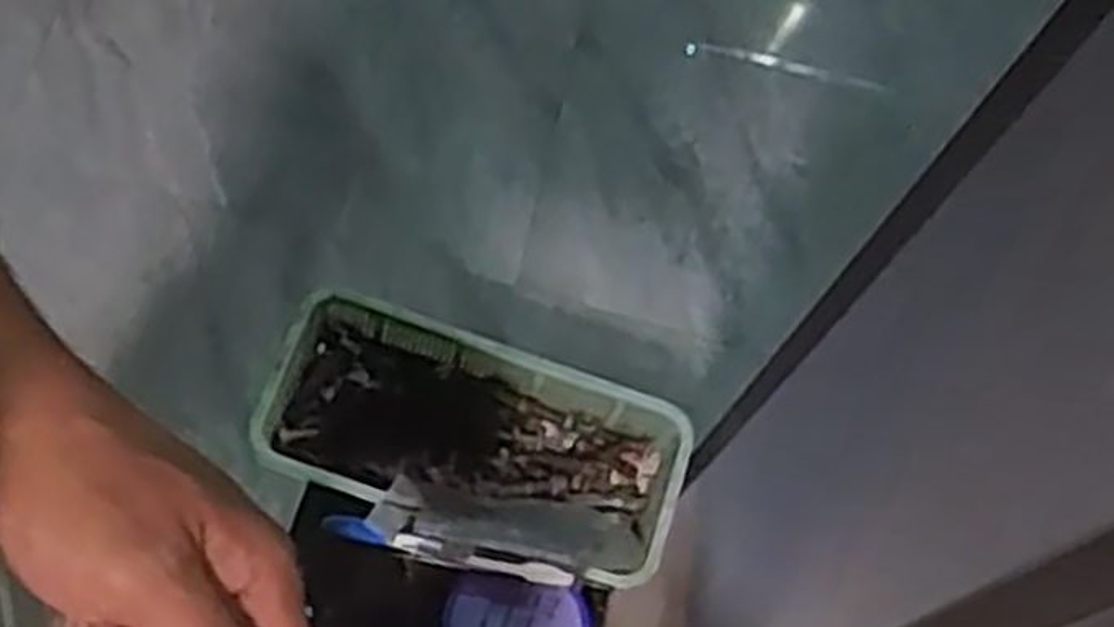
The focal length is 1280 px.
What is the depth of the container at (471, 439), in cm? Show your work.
Edges: (266, 385), (669, 524)
True size ≈ 29.0 cm
Apparent size = √((669 - 266)² + (524 - 385)²) = 426 px
Distance = focal length × true size / apparent size = 1280 × 29.0 / 426 = 87.1 cm
